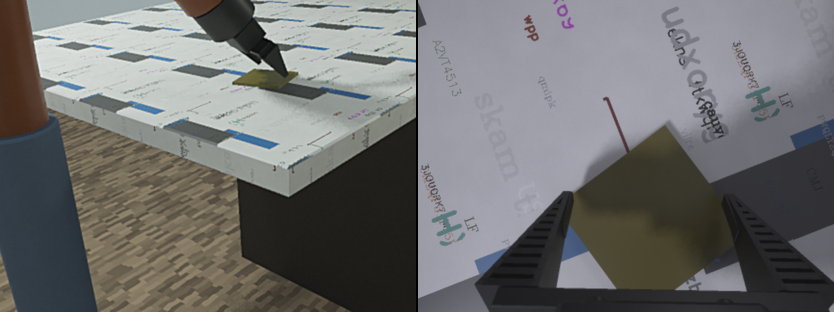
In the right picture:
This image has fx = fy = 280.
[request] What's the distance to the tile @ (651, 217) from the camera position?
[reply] The depth is 0.135 m.
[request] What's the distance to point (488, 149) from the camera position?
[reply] The depth is 0.141 m.
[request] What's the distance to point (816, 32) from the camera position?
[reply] The depth is 0.140 m.
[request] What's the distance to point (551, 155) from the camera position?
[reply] The depth is 0.140 m.
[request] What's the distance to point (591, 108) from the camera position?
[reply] The depth is 0.141 m.
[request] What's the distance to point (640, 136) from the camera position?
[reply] The depth is 0.140 m.
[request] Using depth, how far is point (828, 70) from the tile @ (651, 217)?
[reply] 0.113 m
